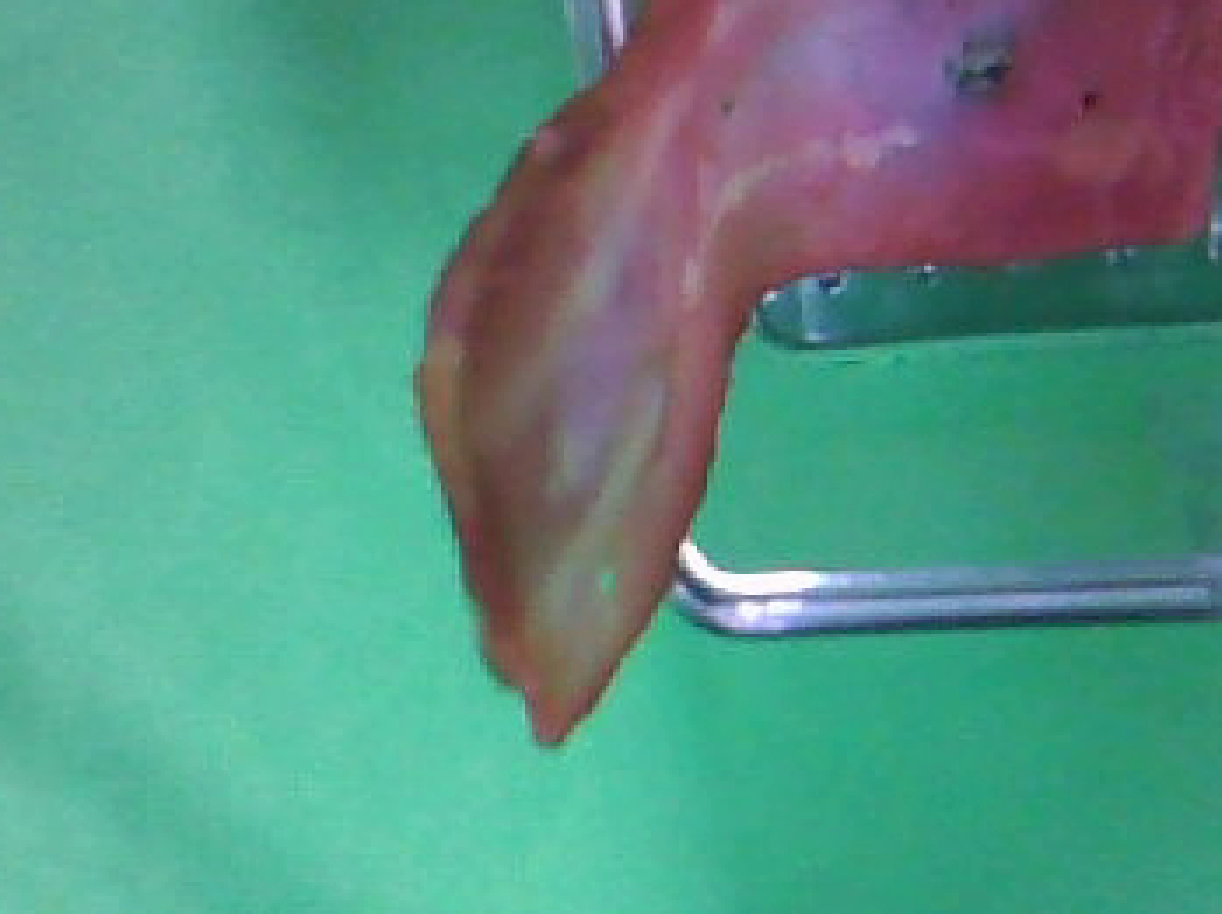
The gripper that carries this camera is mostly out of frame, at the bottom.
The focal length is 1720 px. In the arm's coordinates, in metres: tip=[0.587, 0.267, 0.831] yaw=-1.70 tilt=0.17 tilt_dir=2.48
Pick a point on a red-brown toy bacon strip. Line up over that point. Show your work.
Red-brown toy bacon strip: at (933, 61)
Going straight down, the gripper lands at: (708, 542)
Error right in the image ≈ 0.021 m
Error up in the image ≈ 0.034 m
Image right, in the arm's axes = (cos(yaw), sin(yaw)) = (cos(-1.70), sin(-1.70)) = (-0.129, -0.992)
Image up, in the arm's axes = (-sin(yaw), cos(yaw)) = (0.992, -0.129)
Move = error right × image right + error up × image up = 0.021 × (-0.129, -0.992) + 0.034 × (0.992, -0.129) = (0.031, -0.025) m
New position = tip + move = (0.587, 0.267) + (0.031, -0.025) = (0.618, 0.242) m
Length of the move = √(0.031² + (-0.025)²) = 0.040 m
Already lined up (within 0.02 m)? 0.040 ≥ 0.02, so no
